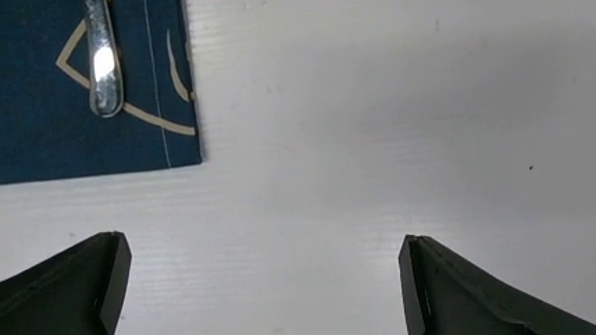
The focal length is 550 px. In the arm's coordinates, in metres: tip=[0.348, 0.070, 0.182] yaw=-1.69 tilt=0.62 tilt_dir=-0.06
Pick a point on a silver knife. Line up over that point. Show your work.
Silver knife: at (106, 72)
Going straight down, the gripper lands at: (286, 136)
Offset right in the image ≈ -0.100 m
Offset up in the image ≈ 0.035 m
Image right, in the arm's axes = (cos(yaw), sin(yaw)) = (cos(-1.69), sin(-1.69)) = (-0.119, -0.993)
Image up, in the arm's axes = (-sin(yaw), cos(yaw)) = (0.993, -0.119)
Move = offset right * image right + offset up * image up = -0.100 * (-0.119, -0.993) + 0.035 * (0.993, -0.119) = (0.047, 0.095) m
Target = tip + move = (0.348, 0.070) + (0.047, 0.095) = (0.395, 0.165) m
Distance to move = sqrt(0.047^2 + 0.095^2) = 0.106 m
Lined up already (within 0.02 m)? 0.106 >= 0.02, so no
